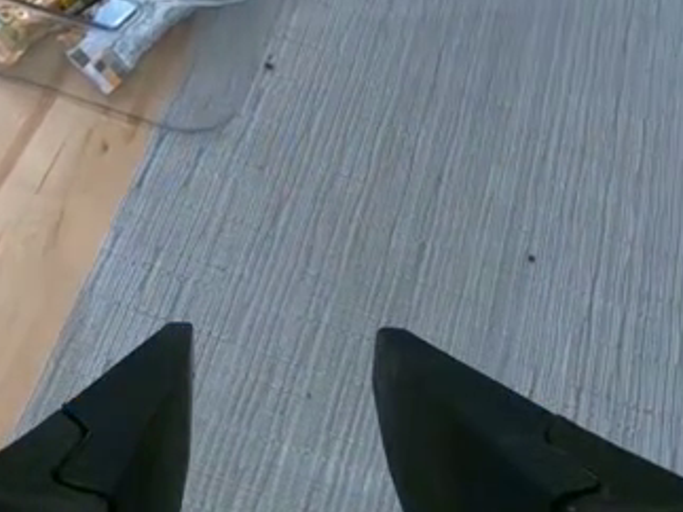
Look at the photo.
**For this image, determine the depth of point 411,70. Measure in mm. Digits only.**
370

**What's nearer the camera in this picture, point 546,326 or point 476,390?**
point 476,390

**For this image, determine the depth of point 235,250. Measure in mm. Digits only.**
310

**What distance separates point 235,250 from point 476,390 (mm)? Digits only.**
234

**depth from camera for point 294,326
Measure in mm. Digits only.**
303

